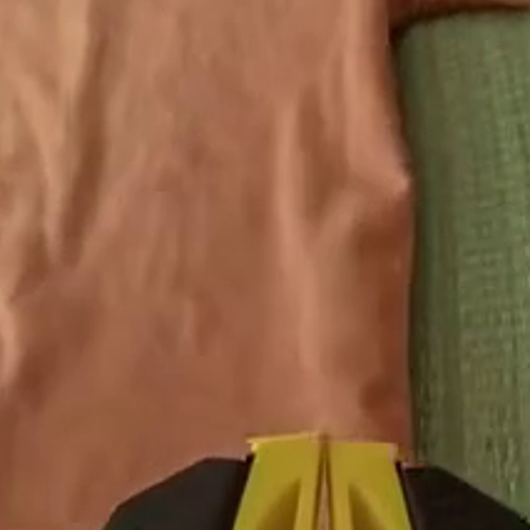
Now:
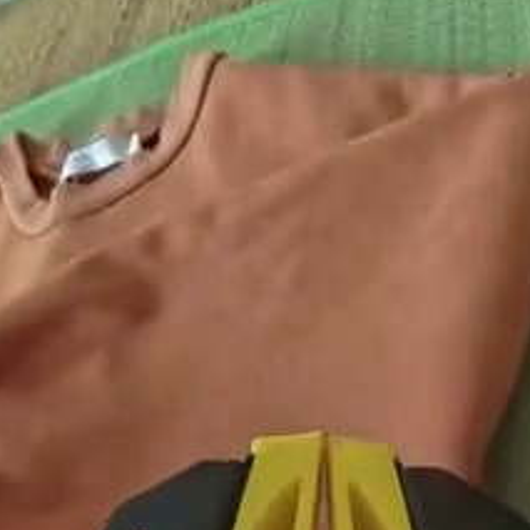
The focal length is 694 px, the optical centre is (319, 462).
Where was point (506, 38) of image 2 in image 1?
out of view
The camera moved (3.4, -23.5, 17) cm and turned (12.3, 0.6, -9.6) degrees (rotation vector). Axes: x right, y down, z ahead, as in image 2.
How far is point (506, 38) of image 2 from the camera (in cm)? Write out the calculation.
Match in image 1: out of view, so can't triangulate
Depth by eye ≈ 30.1 cm
